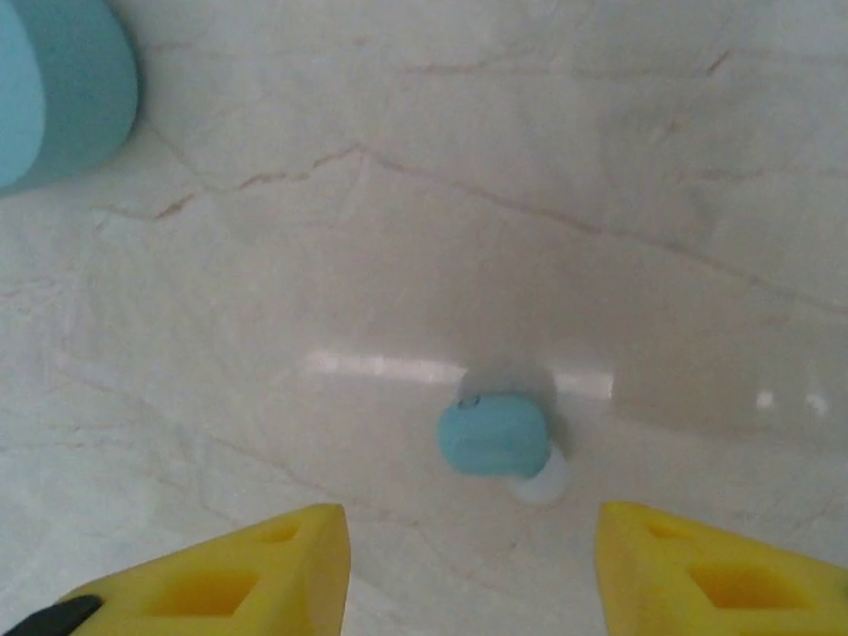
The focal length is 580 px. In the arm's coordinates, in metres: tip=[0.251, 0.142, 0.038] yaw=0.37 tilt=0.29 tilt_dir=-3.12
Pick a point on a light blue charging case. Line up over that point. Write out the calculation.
Light blue charging case: at (69, 86)
Spot straight below the gripper: (492, 476)
Offset right in the picture ≈ -0.070 m
Offset up in the picture ≈ 0.069 m
Picture right, in the arm's axes = (cos(yaw), sin(yaw)) = (cos(0.37), sin(0.37)) = (0.932, 0.362)
Picture up, in the arm's axes = (-sin(yaw), cos(yaw)) = (-0.362, 0.932)
Move = offset right · picture right + offset up · picture up = -0.070 · (0.932, 0.362) + 0.069 · (-0.362, 0.932) = (-0.090, 0.039) m
Goal = tip + move = (0.251, 0.142) + (-0.090, 0.039) = (0.161, 0.181) m
Length of the move = √((-0.090)² + 0.039²) = 0.098 m
Lined up before the move (within 0.02 m)? 0.098 ≥ 0.02, so no
